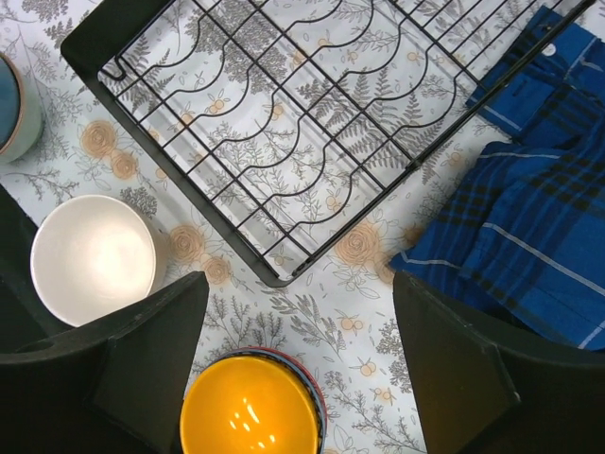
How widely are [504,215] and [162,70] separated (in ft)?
1.143

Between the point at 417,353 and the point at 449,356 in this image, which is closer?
the point at 449,356

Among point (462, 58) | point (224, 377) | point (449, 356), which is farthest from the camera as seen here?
point (462, 58)

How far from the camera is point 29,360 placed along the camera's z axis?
57mm

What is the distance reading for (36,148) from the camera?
0.395 metres

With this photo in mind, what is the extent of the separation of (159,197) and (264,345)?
0.602 ft

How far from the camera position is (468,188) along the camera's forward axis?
276 mm

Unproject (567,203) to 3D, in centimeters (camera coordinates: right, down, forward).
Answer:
(16.4, -1.7, 22.8)

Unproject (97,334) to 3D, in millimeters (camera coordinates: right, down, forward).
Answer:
(-46, 23, 82)

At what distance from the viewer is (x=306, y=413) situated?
0.279 metres

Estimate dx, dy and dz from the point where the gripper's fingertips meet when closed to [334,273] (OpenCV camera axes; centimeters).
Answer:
(3.1, 2.2, 20.9)

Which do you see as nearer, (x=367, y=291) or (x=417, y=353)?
(x=417, y=353)

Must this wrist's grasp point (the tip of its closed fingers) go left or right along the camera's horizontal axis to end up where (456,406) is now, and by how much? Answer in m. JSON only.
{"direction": "right", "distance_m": 0.038}

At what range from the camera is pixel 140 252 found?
14.52 inches

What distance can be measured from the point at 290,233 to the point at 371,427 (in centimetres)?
20.1

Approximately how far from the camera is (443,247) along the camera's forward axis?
0.966 feet

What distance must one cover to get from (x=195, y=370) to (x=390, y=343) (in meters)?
0.195

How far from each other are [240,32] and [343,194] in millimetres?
195

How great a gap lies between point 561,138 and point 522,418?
344 mm

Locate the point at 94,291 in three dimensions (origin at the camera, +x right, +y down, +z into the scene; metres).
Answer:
(-0.201, 0.058, 0.355)

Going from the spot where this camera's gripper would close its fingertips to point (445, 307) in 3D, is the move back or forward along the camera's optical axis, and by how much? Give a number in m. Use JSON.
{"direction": "back", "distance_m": 0.049}

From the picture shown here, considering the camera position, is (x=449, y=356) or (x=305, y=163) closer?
(x=449, y=356)

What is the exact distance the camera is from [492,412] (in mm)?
70

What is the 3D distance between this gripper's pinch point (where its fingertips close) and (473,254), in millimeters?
182

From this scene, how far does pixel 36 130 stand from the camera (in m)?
0.366

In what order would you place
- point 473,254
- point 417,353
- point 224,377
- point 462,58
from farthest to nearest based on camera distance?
point 462,58 > point 224,377 > point 473,254 > point 417,353

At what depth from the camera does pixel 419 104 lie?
353 millimetres
